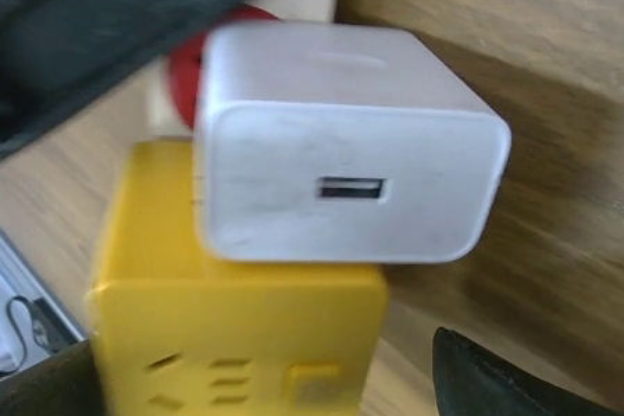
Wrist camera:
**Question:** Looking from the camera, where would a wedge on the yellow cube socket at column 241, row 354 stop it from drifting sideways into the white charger at column 352, row 157, right or left? Answer in JSON.
**Answer:** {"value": "right"}

**Question:** Along the image's horizontal, which way should someone push the white charger at column 352, row 157 to move it toward the yellow cube socket at column 241, row 354, right or left? Answer in JSON.
**Answer:** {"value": "left"}

